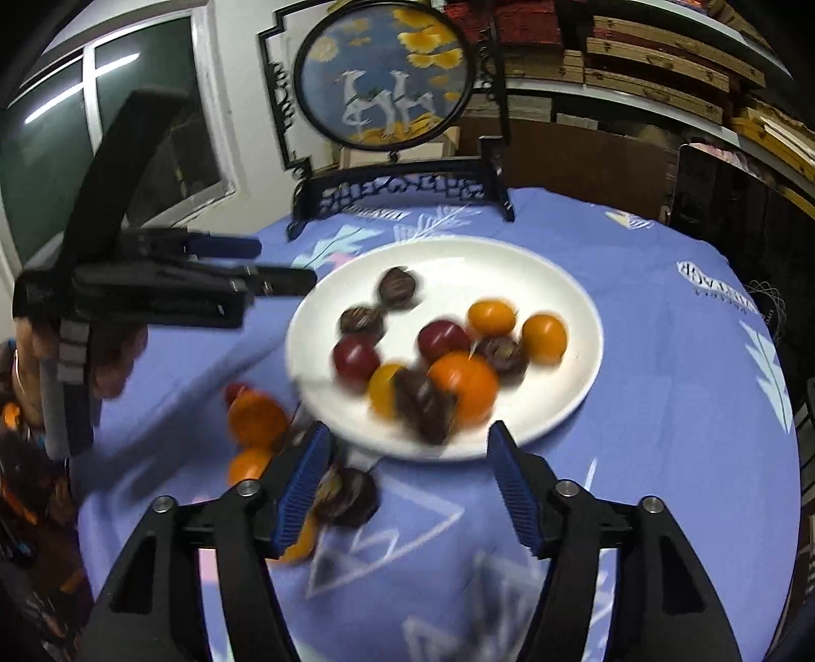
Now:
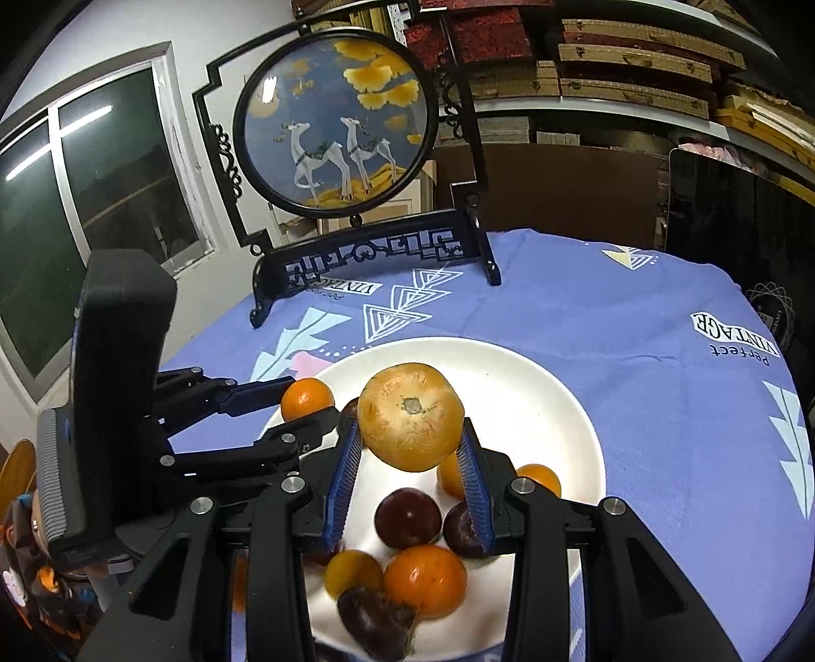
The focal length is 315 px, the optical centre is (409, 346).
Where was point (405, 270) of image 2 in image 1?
[431, 205]
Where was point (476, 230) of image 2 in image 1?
[496, 178]
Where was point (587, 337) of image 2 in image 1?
[586, 261]
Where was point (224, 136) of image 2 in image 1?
[283, 74]
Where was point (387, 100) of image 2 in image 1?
[433, 62]
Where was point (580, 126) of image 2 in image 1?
[600, 113]
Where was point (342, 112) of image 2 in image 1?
[393, 66]
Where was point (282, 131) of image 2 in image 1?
[338, 75]
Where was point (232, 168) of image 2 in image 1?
[287, 101]
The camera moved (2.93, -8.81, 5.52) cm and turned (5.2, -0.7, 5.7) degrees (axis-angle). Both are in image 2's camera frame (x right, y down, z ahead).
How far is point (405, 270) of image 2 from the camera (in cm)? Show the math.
Same point in image 1: (431, 205)
Lens distortion: too large to triangulate
Depth ≈ 50.3 cm
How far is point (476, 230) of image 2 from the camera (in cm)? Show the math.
Same point in image 1: (496, 178)
Lens distortion: too large to triangulate
Depth ≈ 42.2 cm
